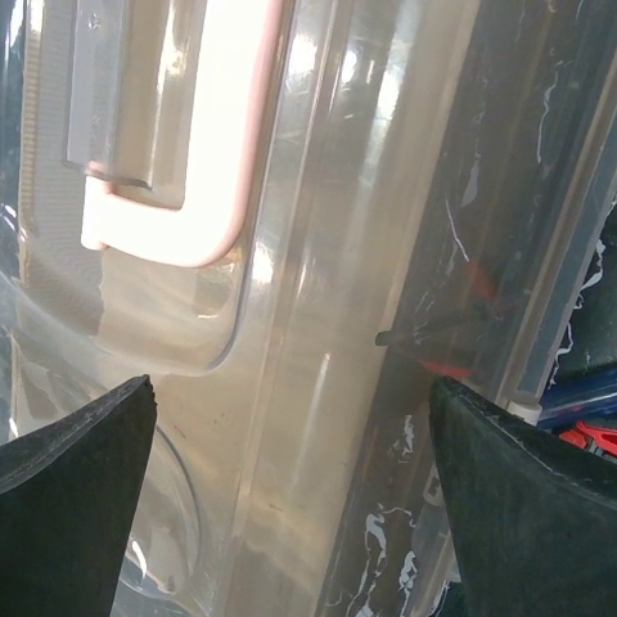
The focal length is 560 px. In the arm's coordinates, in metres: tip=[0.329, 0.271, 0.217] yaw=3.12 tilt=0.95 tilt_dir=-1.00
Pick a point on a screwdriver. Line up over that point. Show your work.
Screwdriver: pixel (608, 392)
Going straight down, the gripper lands at: (268, 380)
Offset right in the picture ≈ 0.057 m
Offset up in the picture ≈ -0.037 m
Picture right, in the arm's axes = (cos(yaw), sin(yaw)) = (cos(3.12), sin(3.12)) = (-1.000, 0.022)
Picture up, in the arm's axes = (-sin(yaw), cos(yaw)) = (-0.022, -1.000)
Move = offset right × picture right + offset up × picture up = 0.057 × (-1.000, 0.022) + (-0.037) × (-0.022, -1.000) = (-0.056, 0.038) m
New position = tip + move = (0.329, 0.271) + (-0.056, 0.038) = (0.273, 0.309) m
Distance to move = √((-0.056)² + 0.038²) = 0.068 m
Lined up before the move (within 0.02 m)? 0.068 ≥ 0.02, so no
